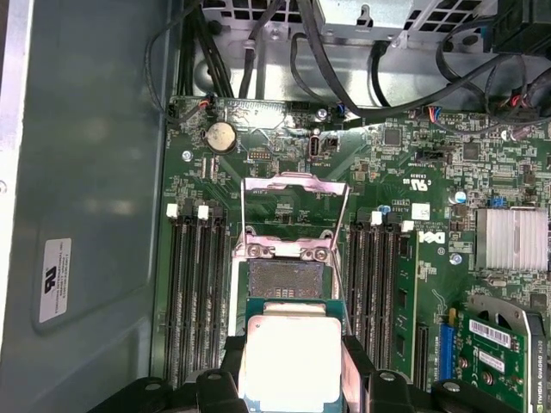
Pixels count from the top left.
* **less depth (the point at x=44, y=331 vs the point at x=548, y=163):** the point at x=44, y=331
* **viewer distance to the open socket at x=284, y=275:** 24 cm
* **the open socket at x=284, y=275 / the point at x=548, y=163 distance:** 21 cm
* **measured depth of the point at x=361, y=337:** 24 cm
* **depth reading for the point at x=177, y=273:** 24 cm
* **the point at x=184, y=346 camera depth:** 23 cm
